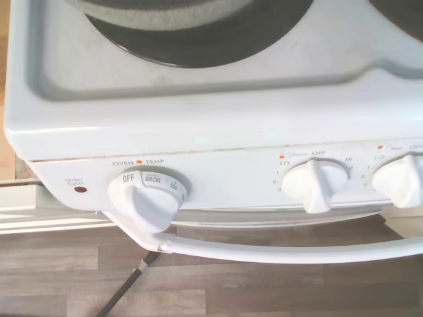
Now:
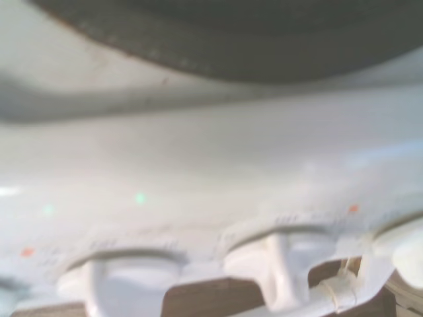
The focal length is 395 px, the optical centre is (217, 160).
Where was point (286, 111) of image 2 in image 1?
out of view
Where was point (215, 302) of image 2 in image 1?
[311, 296]
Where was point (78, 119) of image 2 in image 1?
out of view
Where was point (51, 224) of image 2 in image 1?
[414, 126]
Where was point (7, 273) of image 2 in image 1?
[353, 164]
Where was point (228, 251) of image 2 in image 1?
out of view
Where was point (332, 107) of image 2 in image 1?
out of view
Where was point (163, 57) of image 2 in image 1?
out of view
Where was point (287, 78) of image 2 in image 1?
out of view
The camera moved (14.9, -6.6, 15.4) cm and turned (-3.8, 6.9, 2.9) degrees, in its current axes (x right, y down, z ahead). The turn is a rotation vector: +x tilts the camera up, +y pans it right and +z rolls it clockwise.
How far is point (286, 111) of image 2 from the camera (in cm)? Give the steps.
Same point in image 1: out of view, so can't triangulate
Estimated depth ≈ 12.4 cm
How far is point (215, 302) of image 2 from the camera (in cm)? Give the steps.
Same point in image 1: (311, 296)
Lens distortion: small
With the camera's turn undone = (311, 296) rotated by (3.8, -6.9, -2.9) degrees = (266, 261)
Shift in x = 266 - 215 = 51 px
Pixels from centre = 266 - 217 = 49 px
Depth = (focal length · move right - pixels from centre · move ahead) / shift = (395 · 14.9 - 49 · 15.4) / 51 = (5885.5 - 754.6) / 51 = 5130.9 / 51 = 100.6 cm
